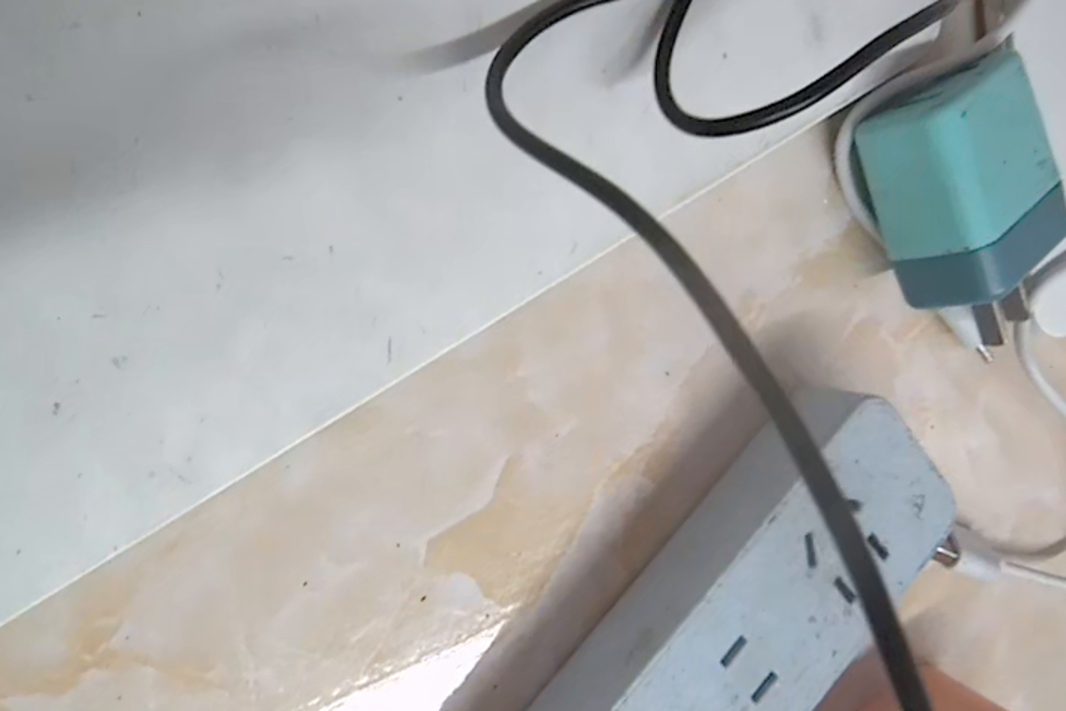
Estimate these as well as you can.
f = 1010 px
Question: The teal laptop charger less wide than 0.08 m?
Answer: yes

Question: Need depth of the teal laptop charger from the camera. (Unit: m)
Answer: 0.227 m

